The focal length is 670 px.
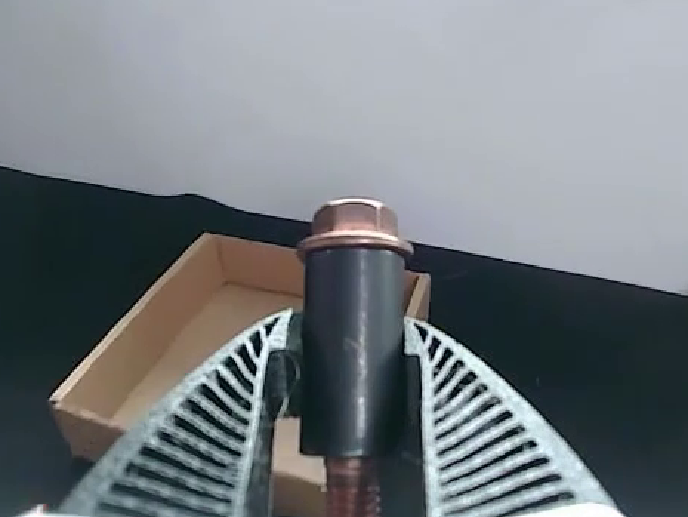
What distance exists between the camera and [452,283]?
45.5 cm

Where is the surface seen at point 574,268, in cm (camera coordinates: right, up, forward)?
(16.2, -0.7, 45.9)

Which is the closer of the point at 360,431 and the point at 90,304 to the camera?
the point at 360,431

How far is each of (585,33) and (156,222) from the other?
0.333 metres

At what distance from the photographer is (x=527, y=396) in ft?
1.228

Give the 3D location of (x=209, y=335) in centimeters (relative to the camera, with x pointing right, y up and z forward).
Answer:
(-8.2, -4.7, 41.8)

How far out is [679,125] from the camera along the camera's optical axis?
0.380 meters

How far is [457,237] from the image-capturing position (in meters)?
0.479

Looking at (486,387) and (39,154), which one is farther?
(39,154)

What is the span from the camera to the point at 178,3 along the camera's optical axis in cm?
45.2

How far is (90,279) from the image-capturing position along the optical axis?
1.529ft

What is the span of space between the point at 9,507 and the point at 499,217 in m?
0.327

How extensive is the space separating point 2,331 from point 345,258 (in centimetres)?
37.2

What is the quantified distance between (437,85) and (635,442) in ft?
0.784

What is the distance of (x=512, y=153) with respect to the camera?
1.403 feet

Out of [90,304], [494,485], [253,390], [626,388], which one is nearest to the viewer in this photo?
[494,485]

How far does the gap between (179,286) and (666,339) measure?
302mm

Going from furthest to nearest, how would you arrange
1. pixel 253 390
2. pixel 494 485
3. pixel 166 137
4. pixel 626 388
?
pixel 166 137, pixel 626 388, pixel 253 390, pixel 494 485

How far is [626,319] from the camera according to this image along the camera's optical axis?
1.383ft

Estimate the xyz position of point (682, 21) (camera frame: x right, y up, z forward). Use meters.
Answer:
(0.185, 0.129, 0.349)

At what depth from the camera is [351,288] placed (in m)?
0.121

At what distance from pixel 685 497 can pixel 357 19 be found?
324mm
